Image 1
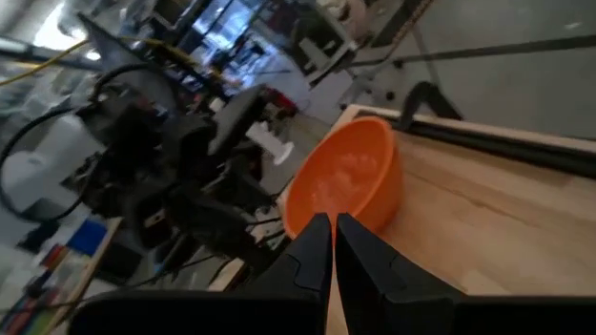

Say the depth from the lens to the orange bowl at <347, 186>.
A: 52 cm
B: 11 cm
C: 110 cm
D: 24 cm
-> A
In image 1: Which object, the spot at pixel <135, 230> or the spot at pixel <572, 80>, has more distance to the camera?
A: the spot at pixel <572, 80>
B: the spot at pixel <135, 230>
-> A
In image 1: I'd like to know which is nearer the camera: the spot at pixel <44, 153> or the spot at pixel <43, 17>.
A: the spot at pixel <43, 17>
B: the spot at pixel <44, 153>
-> A
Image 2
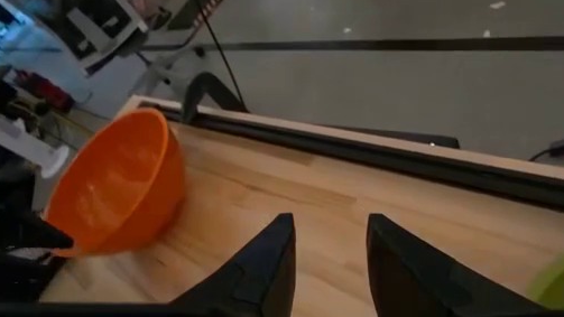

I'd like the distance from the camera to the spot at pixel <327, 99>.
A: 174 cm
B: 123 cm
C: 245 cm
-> A
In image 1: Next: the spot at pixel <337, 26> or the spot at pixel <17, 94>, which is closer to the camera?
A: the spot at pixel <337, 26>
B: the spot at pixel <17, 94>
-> A
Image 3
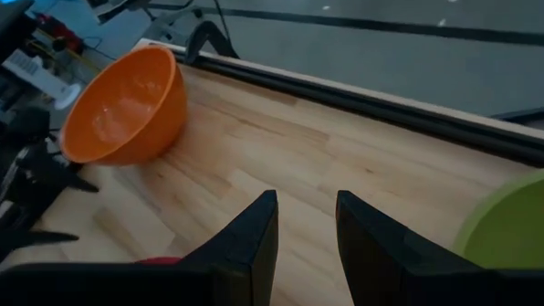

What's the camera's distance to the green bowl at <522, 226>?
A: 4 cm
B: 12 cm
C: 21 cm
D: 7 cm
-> C
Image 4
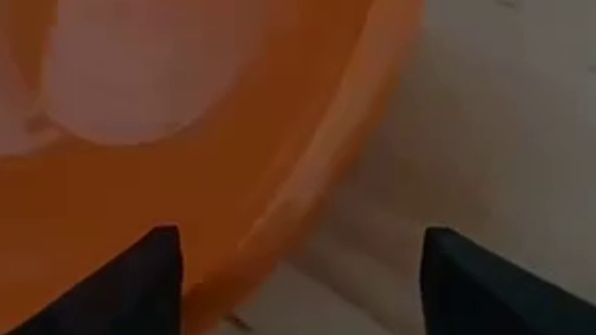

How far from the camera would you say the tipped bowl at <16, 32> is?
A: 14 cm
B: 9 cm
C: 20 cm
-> C
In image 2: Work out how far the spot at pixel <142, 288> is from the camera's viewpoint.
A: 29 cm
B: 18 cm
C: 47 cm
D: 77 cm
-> C
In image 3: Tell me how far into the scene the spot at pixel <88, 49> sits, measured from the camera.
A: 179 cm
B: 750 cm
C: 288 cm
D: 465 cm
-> C
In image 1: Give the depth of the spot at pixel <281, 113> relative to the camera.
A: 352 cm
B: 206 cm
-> A
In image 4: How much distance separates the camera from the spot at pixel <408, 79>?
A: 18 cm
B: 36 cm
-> A
